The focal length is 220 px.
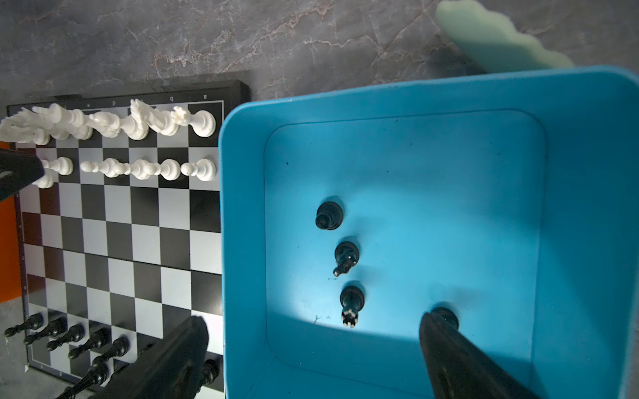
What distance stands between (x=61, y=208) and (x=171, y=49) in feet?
0.606

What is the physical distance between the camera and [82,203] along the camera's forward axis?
8.42 inches

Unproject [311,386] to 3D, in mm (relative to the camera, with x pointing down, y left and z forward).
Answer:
(132, 1, 168)

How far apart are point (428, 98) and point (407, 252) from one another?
9.2 cm

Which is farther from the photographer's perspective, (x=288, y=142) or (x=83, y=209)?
(x=83, y=209)

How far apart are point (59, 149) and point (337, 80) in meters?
0.272

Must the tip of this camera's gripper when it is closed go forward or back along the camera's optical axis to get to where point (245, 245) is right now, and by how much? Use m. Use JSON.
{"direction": "forward", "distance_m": 0.056}

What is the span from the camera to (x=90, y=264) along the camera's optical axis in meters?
0.217

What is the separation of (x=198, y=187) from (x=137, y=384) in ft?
0.453

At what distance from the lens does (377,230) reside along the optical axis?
0.159m

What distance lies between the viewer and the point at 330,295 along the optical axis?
0.562 ft

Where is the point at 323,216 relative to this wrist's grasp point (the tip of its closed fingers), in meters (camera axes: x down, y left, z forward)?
(-0.040, -0.008, 0.044)

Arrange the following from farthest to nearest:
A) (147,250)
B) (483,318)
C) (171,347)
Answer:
(147,250), (483,318), (171,347)

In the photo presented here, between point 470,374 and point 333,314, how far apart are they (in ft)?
0.380

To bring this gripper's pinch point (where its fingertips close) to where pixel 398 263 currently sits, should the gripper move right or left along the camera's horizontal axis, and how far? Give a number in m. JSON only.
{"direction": "right", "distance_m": 0.061}

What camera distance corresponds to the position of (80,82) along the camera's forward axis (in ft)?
0.743

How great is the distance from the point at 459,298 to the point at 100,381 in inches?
12.90

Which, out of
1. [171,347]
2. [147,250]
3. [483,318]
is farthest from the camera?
[147,250]

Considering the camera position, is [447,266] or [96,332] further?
[96,332]

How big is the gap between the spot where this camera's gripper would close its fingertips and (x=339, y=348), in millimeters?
100

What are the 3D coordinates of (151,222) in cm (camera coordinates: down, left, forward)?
(2.0, 13.9, 19.3)

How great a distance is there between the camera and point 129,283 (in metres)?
0.206

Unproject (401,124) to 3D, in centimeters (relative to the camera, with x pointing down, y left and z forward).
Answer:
(-4.6, -5.9, 15.0)

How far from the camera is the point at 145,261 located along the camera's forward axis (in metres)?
0.199

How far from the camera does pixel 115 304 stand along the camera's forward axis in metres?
0.212

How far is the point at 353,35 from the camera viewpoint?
0.513 ft
